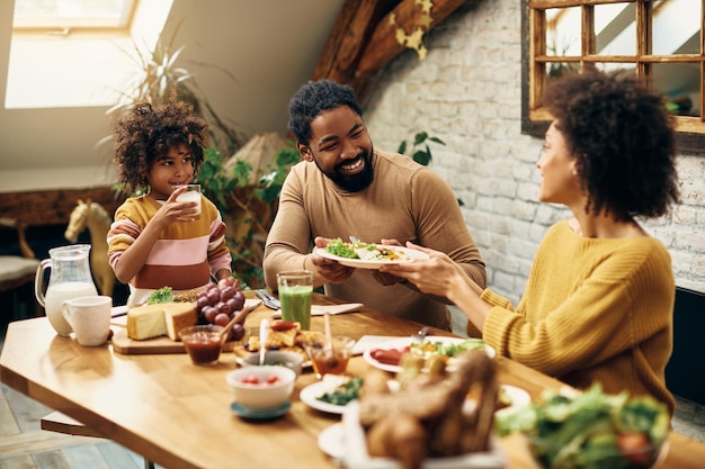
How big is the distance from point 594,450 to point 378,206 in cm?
178

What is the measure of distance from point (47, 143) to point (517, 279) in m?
2.98

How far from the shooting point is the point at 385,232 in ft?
9.76

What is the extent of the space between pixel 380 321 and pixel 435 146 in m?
2.74

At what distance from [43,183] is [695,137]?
3833 millimetres

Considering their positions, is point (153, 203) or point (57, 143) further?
point (57, 143)

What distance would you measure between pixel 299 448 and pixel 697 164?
2304 mm

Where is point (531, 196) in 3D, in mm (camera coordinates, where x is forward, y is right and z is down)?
(4391, 832, -178)

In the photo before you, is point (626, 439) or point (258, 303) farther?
point (258, 303)

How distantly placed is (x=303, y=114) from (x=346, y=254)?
63 centimetres

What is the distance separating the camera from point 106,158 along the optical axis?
589cm

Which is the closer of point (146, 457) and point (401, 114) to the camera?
point (146, 457)

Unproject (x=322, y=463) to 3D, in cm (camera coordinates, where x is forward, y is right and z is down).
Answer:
(158, -5, 39)

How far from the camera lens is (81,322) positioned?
7.59 feet

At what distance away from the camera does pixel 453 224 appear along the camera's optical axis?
2924 mm

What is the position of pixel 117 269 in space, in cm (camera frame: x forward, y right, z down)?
(283, -71, 11)

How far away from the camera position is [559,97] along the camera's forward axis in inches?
84.7

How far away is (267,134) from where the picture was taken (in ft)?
17.7

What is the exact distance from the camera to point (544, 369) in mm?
2047

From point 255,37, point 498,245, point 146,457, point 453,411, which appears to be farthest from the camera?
point 255,37

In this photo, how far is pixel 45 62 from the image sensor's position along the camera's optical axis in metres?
5.48

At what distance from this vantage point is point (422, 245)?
300cm

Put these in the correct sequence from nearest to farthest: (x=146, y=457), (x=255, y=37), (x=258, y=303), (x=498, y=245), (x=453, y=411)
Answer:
(x=453, y=411), (x=146, y=457), (x=258, y=303), (x=498, y=245), (x=255, y=37)
